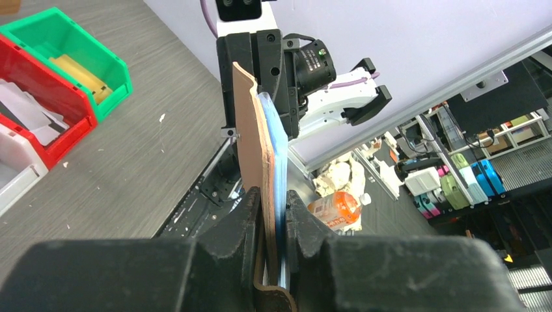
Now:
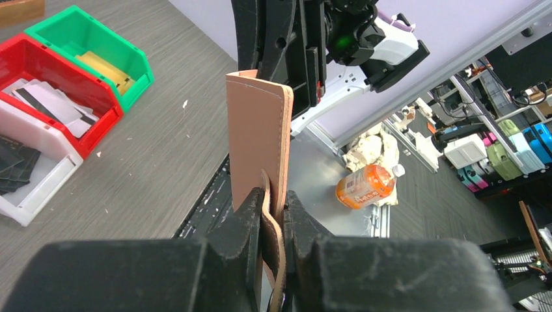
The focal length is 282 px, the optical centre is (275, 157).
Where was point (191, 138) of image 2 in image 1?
[166, 153]
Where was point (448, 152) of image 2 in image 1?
[407, 180]
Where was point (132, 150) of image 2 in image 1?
[102, 162]
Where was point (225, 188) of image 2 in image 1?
[196, 206]
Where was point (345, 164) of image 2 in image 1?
[315, 188]
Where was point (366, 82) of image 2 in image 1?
[342, 115]
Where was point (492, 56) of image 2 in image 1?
[451, 102]
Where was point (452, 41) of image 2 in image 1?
[419, 84]
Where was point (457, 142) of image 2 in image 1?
[416, 172]
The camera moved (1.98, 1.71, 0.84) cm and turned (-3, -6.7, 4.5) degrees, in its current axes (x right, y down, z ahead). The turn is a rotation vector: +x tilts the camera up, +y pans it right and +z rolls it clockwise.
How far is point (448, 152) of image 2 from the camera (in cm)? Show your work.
Match in image 1: (407, 180)
Lens distortion: small
Corrected for the turn = (407, 180) rotated by (3, 6.7, -4.5) degrees = (450, 154)
Shift in x = 450 − 448 = 2 px, too small to triangulate
Depth ≈ 428.9 cm
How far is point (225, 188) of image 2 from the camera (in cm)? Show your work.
Match in image 1: (196, 206)
Lens distortion: small
Corrected for the turn = (196, 206) rotated by (3, 6.7, -4.5) degrees = (234, 194)
Shift in x = 234 − 225 = 9 px, too small to triangulate
Depth ≈ 62.5 cm
